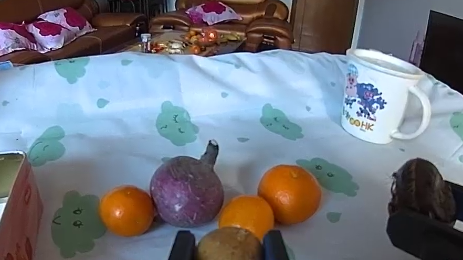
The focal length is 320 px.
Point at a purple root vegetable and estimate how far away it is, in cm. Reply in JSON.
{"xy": [186, 190], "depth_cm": 20.0}
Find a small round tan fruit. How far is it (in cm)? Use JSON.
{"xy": [227, 256], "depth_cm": 10.5}
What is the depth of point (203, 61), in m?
0.395
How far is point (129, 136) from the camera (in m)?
0.324
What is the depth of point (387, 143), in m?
0.362
